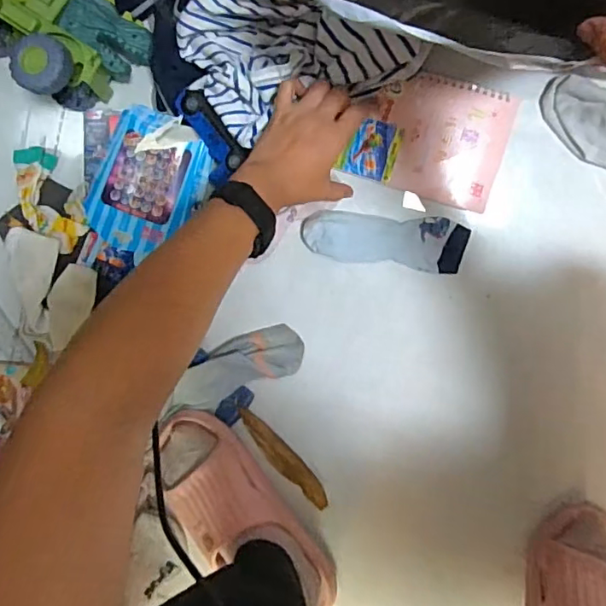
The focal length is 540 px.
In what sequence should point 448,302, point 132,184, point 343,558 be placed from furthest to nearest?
point 343,558 → point 448,302 → point 132,184

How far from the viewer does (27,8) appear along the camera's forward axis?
1.637ft

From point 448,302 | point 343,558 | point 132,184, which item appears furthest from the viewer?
point 343,558

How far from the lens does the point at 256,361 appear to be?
2.024ft

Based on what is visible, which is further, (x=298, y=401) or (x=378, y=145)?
(x=298, y=401)

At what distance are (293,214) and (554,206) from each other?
27.8 cm

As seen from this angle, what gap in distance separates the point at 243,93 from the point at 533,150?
0.32m

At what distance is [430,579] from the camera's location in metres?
0.69

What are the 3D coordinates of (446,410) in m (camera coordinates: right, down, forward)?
(0.156, 0.111, 0.651)

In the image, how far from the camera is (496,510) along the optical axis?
67.0cm

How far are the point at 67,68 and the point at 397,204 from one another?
1.227 feet

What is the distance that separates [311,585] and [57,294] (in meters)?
0.42

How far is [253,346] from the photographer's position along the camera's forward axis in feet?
2.03

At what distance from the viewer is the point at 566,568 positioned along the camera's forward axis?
0.62m

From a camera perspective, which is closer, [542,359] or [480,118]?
[480,118]

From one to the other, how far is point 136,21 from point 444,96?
13.68 inches

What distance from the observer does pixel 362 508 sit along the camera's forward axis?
682 millimetres

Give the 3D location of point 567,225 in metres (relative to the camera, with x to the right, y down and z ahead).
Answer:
(0.278, -0.088, 0.589)

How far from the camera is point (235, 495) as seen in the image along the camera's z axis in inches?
23.96

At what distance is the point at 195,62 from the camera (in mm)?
546

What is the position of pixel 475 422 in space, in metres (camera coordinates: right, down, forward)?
(0.187, 0.123, 0.649)

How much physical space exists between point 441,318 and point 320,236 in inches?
6.31
